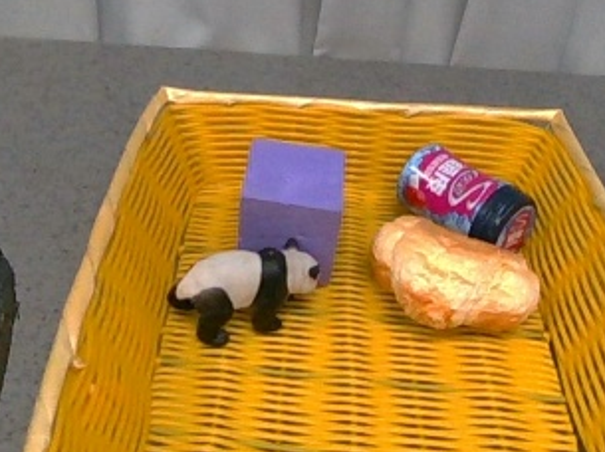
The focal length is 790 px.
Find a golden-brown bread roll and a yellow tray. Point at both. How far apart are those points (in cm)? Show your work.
Golden-brown bread roll: pixel (451, 278), depth ≈ 42.5 cm
Yellow tray: pixel (354, 451), depth ≈ 38.8 cm
Offset across the image ≈ 9.6 cm
Depth offset = 42.5 − 38.8 = 3.7 cm
Total distance = √(offset across the image² + depth offset²) = √(9.6² + 3.7²) = 10.3 cm
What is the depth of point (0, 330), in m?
0.09
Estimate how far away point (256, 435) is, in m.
0.39
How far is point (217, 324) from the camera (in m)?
0.43
